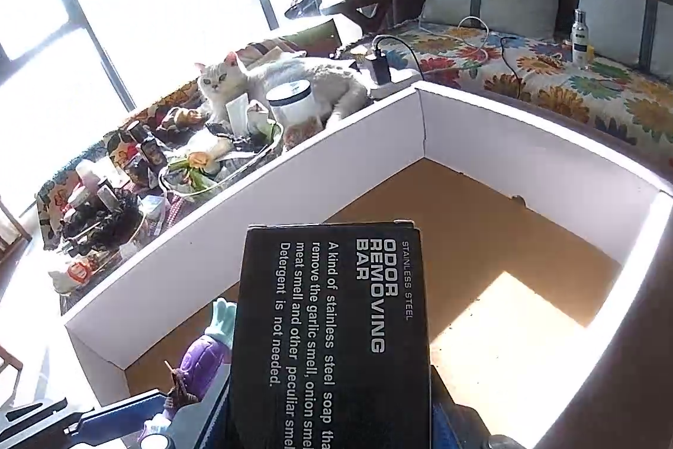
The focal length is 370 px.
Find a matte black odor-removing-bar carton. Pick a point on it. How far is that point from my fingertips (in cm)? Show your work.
Where the fingertips would meet: pixel (327, 379), depth ≈ 12.9 cm
Matte black odor-removing-bar carton: pixel (331, 394), depth ≈ 10.4 cm
Ahead = object depth − fingertip depth = 10.4 − 12.9 = -2.5 cm
Right of the fingertips ≈ 0.1 cm
Down from the fingertips ≈ -0.2 cm
Total distance = √(ahead² + right² + down²) = √((-2.5)² + 0.1² + (-0.2)²) = 2.5 cm
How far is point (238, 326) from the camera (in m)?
0.116
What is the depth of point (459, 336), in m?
0.279
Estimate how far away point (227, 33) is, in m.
2.590
